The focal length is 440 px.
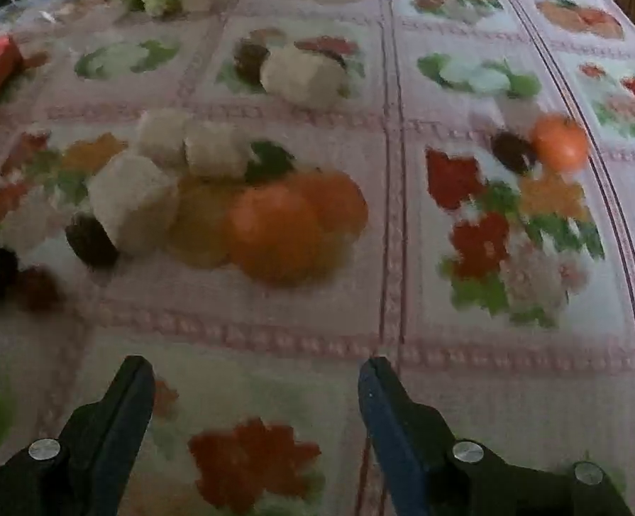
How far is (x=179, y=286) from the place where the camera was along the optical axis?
167 millimetres

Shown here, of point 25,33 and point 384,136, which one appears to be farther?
point 25,33

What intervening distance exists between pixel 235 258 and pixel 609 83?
28.7 centimetres

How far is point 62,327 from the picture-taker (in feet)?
0.507

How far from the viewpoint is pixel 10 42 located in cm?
24.3

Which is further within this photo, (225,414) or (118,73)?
(118,73)

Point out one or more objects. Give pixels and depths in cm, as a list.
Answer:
- brownish fruit (39, 287): 16.4 cm

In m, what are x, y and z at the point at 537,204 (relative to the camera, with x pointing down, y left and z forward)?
(-0.025, -0.108, 0.193)

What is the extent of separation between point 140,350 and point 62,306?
0.044 m

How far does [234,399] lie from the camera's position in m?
0.144

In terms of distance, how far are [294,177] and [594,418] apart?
0.167 m

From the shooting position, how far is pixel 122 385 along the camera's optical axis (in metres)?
0.094

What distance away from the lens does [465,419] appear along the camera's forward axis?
0.141 m

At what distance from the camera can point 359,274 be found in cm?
17.2

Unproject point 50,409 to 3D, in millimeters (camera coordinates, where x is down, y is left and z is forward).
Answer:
(59, 99, 136)

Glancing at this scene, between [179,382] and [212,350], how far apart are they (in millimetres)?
17

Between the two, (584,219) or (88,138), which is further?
(88,138)

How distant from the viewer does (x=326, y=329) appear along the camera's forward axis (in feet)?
0.522
